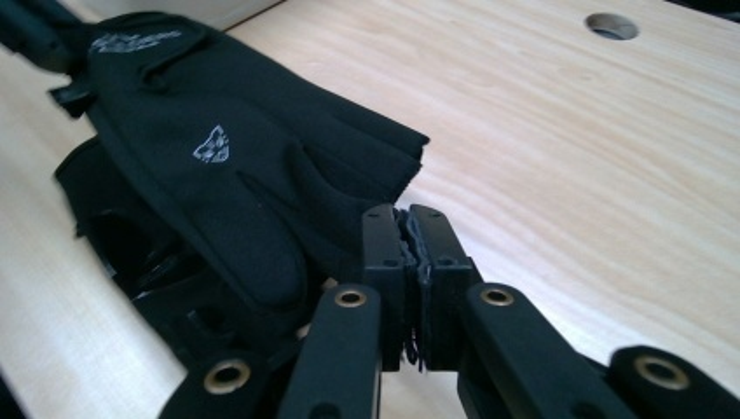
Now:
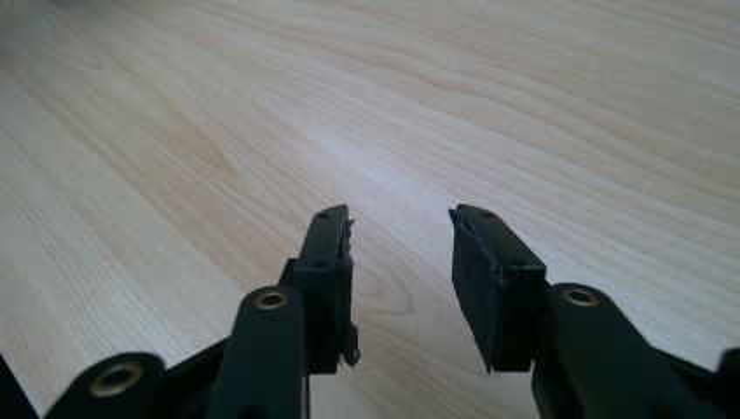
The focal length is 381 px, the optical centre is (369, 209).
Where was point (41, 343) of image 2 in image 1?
[60, 393]
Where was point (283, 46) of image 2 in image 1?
hidden
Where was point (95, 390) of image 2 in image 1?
on the gripper
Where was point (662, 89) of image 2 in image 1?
[584, 203]
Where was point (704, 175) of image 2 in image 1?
[607, 278]
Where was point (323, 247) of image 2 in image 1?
on the gripper
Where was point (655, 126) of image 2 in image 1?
[577, 234]
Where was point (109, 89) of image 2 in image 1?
hidden
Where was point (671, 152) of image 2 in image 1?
[586, 257]
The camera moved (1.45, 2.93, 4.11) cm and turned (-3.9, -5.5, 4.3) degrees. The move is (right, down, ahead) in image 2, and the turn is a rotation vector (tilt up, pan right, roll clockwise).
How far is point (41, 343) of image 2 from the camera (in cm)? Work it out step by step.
In image 1: (60, 393)
Lens distortion: small
Corrected for the turn = (60, 393) rotated by (3.9, 5.5, -4.3) degrees = (136, 370)
Parallax in x = 136 − 41 = 95 px
Pixels from centre = 136 − 369 = -233 px
Depth = (focal length × move right − pixels from centre × move ahead) ÷ parallax = (381 × 1.45 − (-233) × 4.11) ÷ 95 = (552.45 − (-957.63)) ÷ 95 = 1510.08 ÷ 95 = 15.9 cm
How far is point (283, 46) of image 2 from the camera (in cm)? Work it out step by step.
In image 1: hidden, so can't triangulate
Depth by eye ≈ 24.4 cm
